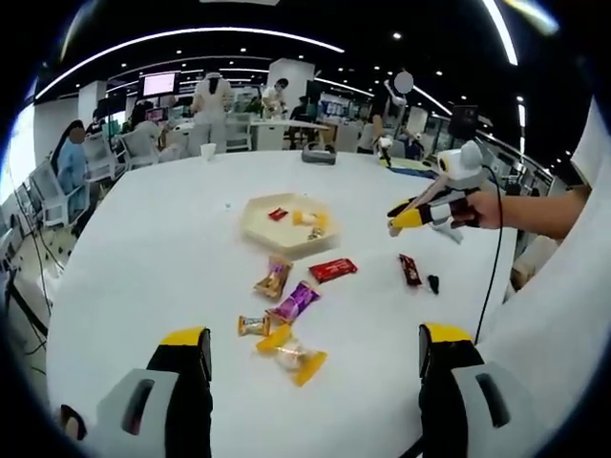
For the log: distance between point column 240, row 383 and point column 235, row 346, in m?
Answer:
about 0.05 m
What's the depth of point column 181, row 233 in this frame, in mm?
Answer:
about 373 mm
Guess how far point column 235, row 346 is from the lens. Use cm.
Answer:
about 21 cm
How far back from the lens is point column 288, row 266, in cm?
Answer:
about 34 cm
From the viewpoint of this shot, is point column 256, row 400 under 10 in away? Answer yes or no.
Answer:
yes
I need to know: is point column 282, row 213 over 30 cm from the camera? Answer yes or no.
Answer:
yes
